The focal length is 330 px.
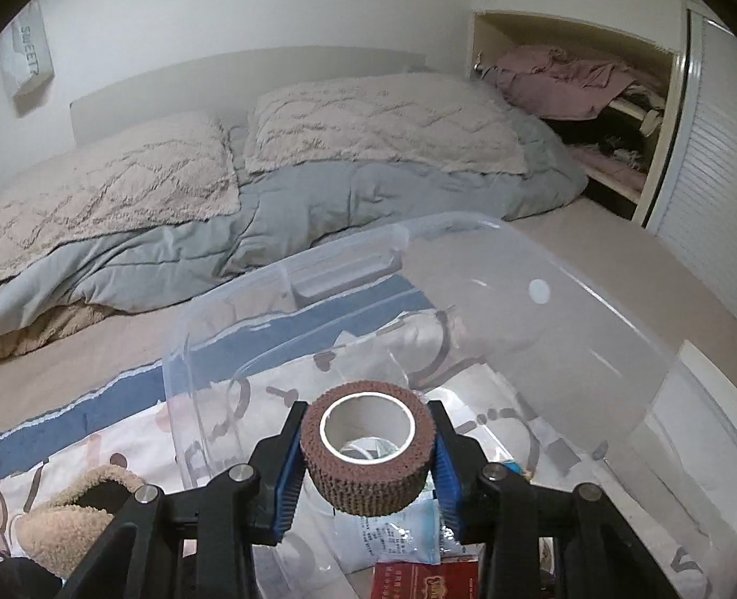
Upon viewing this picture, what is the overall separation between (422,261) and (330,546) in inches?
10.30

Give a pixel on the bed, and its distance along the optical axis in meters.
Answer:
(607, 261), 0.591 meters

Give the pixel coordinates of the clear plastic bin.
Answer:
(554, 304)

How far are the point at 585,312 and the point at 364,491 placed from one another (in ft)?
0.65

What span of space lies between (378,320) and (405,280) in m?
0.16

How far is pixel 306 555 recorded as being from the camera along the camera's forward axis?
0.723ft

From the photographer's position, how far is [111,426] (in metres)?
0.27

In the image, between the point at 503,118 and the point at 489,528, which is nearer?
the point at 489,528

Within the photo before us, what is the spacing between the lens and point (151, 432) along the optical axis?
0.27m

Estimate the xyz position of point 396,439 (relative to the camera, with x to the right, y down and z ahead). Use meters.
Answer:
(0.010, 0.050, 0.110)

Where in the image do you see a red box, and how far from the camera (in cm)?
(424, 591), 17.4 cm

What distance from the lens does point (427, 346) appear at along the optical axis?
1.257 feet

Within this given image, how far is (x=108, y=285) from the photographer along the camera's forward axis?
418 mm

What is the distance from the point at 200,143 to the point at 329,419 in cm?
59.8

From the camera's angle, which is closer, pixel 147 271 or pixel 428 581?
pixel 428 581

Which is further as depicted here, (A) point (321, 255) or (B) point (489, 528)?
(A) point (321, 255)

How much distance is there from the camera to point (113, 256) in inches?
16.66

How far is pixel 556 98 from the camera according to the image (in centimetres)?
79.3

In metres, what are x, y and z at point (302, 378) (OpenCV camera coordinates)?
(-0.072, 0.086, 0.346)

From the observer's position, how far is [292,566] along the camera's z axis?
0.689 feet
